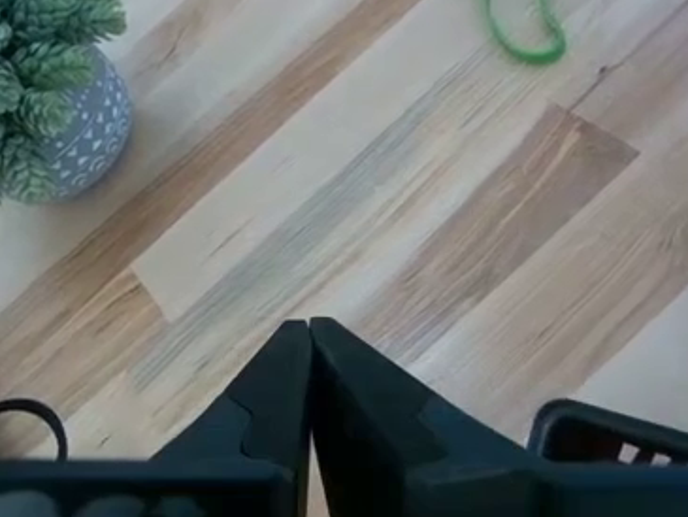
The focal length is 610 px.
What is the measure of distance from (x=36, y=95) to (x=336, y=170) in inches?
5.25

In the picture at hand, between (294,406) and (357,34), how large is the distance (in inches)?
10.79

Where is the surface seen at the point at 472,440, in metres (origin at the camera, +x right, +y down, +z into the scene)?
(0.013, 0.019, 0.067)

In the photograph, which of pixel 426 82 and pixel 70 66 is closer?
pixel 70 66

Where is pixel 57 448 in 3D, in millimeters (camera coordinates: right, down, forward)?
(-128, 85, 260)

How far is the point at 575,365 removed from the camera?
0.726 ft

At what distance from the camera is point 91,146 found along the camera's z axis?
0.289 meters

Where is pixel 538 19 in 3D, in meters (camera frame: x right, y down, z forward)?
(0.086, -0.107, 0.285)

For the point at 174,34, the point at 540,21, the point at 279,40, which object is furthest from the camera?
the point at 174,34

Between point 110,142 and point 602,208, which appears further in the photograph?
point 110,142

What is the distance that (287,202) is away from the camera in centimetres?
28.1

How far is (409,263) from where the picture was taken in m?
0.253

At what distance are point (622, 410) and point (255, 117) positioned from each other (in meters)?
0.205

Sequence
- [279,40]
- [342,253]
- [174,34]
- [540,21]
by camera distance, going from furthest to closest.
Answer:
[174,34] > [279,40] > [540,21] > [342,253]

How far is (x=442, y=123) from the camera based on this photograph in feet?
0.907

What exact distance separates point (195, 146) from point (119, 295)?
0.285 feet

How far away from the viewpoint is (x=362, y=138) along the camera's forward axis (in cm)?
28.5

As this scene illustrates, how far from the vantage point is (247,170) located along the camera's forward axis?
295 millimetres

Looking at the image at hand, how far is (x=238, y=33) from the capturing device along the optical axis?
339 mm

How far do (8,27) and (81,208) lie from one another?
0.113 meters

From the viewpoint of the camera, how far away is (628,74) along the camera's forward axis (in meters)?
0.262

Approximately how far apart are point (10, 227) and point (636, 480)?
0.356m
